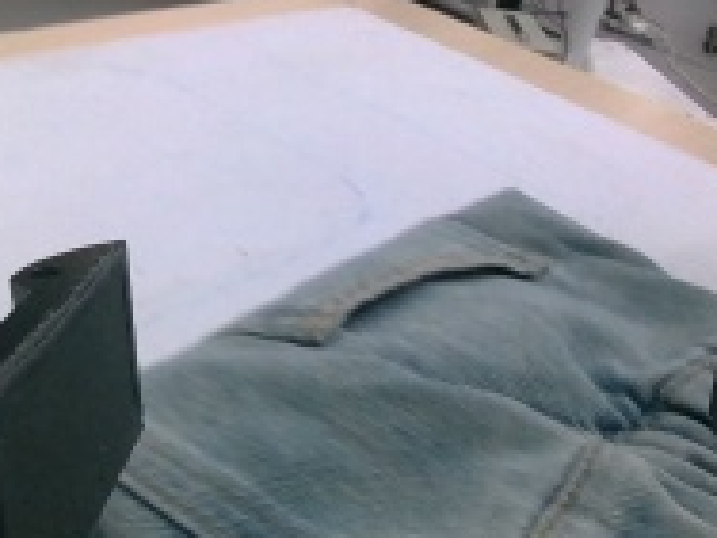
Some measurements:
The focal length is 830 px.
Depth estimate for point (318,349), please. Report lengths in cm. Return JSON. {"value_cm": 17.7}
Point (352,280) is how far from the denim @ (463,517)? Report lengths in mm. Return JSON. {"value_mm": 75}
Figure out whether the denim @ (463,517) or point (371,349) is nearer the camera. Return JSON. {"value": "denim @ (463,517)"}
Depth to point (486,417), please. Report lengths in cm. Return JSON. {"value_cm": 16.8}
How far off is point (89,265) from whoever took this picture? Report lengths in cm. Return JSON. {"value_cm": 9.2}
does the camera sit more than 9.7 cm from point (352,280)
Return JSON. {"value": true}
